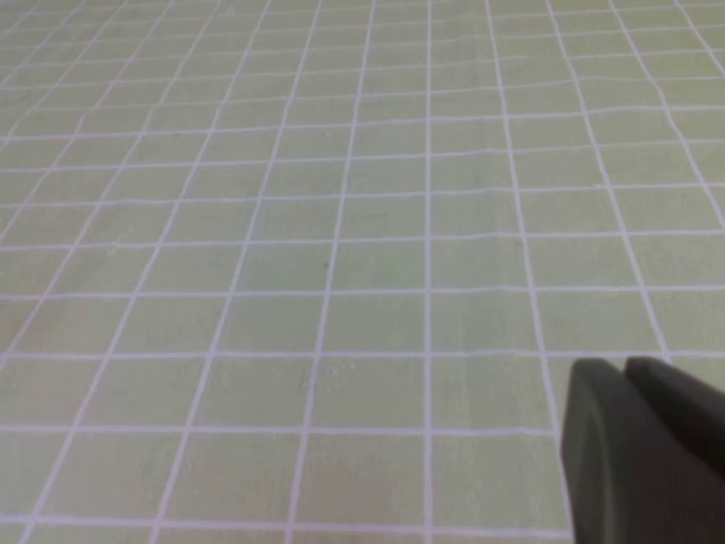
[request] Figure out the depth difference between the surface at column 139, row 66 and the closer surface at column 257, row 502
(Unit: cm) Roughly is fine. Spell it out.
[reply] thirty-one centimetres
[request] The surface at column 312, row 124 is how far from the camera? (Unit: cm) Roughly is fine. Spell it out.
[reply] forty-seven centimetres
[request] Check whether the surface at column 272, row 407 lies at a greater depth than the surface at column 30, row 103.
[reply] no
[request] What is the depth value of the surface at column 155, row 384? (Unit: cm) Roughly is fine. Spell it out.
[reply] thirty-one centimetres
[request] For the log: distance between the surface at column 272, row 407 and the surface at column 312, row 124? (Unit: cm) Roughly is fine. Spell it out.
[reply] twenty-four centimetres
